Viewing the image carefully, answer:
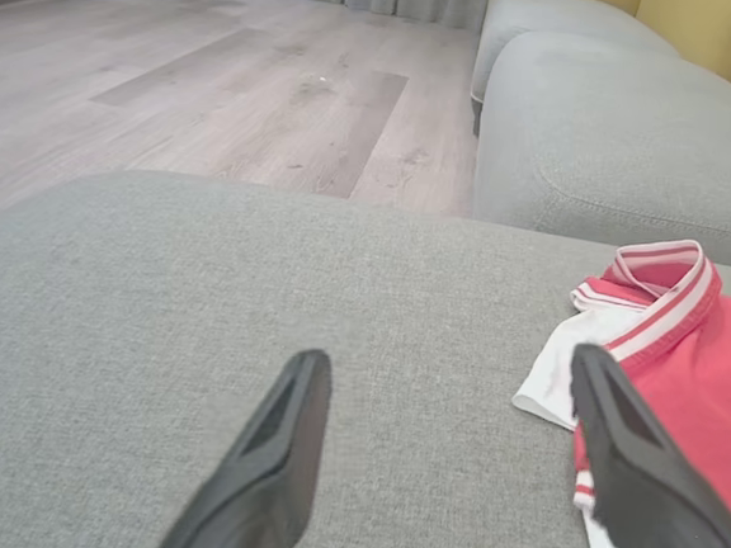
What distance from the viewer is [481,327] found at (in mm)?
325

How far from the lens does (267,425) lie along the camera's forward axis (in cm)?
9.1

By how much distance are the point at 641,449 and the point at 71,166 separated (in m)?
1.42

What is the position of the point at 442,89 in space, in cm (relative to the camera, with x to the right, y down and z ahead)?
(28.6, -68.1, 231.2)

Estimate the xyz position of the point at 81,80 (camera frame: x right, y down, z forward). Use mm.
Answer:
(-766, -526, 1817)

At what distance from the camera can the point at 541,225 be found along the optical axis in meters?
0.67

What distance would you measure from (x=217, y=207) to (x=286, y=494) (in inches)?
14.76

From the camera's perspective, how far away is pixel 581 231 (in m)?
0.65

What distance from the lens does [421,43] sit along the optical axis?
302.0cm

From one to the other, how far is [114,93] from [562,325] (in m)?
1.72

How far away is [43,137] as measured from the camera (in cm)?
144.5

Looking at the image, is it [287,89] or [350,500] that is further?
[287,89]

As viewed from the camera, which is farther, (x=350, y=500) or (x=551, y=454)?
(x=551, y=454)

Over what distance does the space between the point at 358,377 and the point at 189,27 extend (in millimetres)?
2597

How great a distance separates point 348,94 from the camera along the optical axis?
2063mm

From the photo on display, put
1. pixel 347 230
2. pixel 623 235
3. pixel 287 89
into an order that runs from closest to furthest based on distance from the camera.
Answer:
pixel 347 230, pixel 623 235, pixel 287 89

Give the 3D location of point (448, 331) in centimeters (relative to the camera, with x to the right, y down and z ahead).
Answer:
(4.3, 3.0, 31.8)

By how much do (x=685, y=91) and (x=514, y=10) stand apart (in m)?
1.04

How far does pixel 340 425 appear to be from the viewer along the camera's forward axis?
25.6 cm

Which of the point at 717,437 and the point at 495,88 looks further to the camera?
the point at 495,88

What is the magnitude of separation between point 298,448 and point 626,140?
76.5 centimetres

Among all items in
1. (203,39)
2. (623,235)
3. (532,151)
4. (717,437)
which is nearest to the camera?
(717,437)

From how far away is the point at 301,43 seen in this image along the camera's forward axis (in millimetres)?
2616
